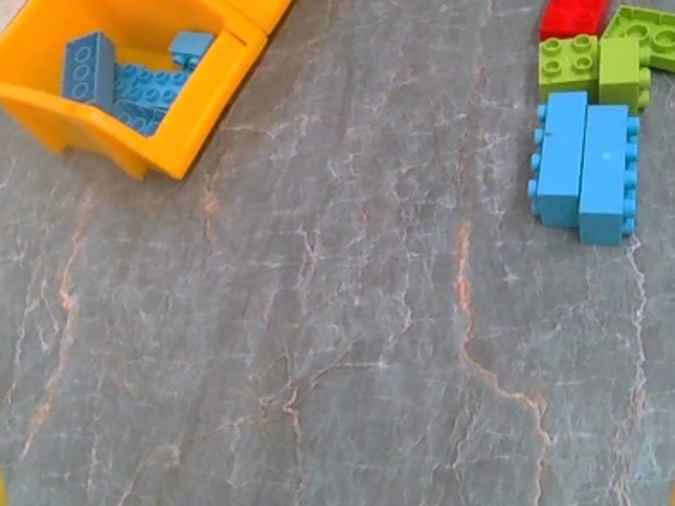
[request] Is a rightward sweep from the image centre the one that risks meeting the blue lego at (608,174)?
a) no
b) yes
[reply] b) yes
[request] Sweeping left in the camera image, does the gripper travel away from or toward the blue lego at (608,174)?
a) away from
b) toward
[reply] a) away from
